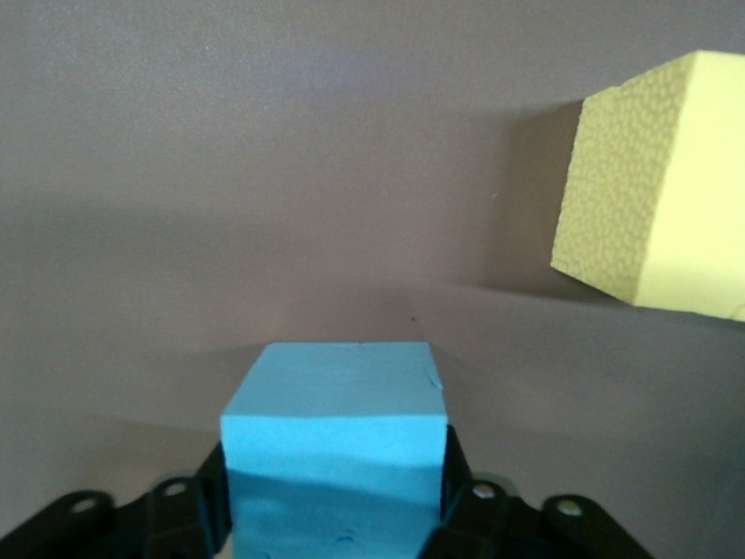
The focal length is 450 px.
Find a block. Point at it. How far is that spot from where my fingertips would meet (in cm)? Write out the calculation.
Where the fingertips would meet: pixel (345, 445), depth ≈ 16.4 cm
Block: pixel (650, 230), depth ≈ 10.6 cm
Ahead = object depth - fingertip depth = 10.6 - 16.4 = -5.8 cm
Right of the fingertips ≈ 7.6 cm
Down from the fingertips ≈ -7.2 cm
Distance = √(ahead² + right² + down²) = √((-5.8)² + 7.6² + (-7.2)²) = 12.0 cm
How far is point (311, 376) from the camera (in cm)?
14.4
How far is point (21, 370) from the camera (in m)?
0.180
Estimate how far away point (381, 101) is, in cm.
15.6
